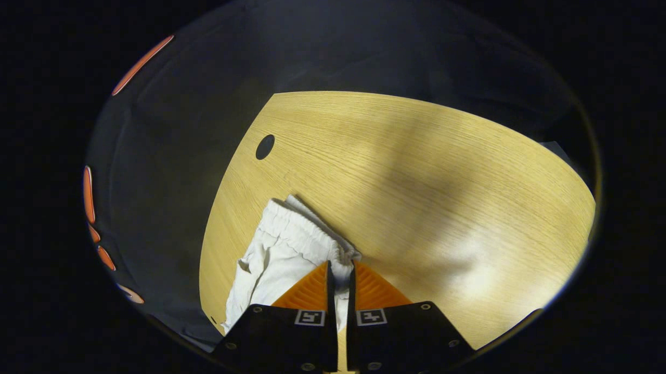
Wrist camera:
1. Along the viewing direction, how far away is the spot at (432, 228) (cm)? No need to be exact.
13 cm
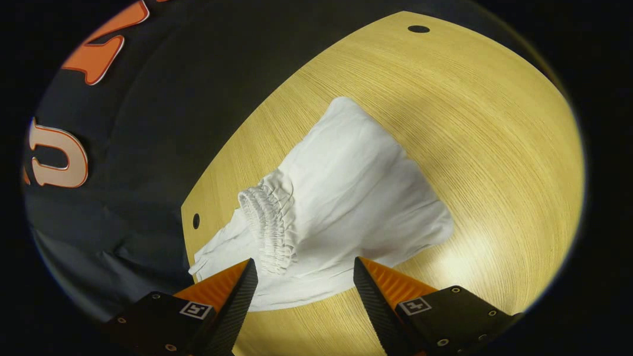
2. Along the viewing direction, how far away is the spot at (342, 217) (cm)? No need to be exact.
21 cm
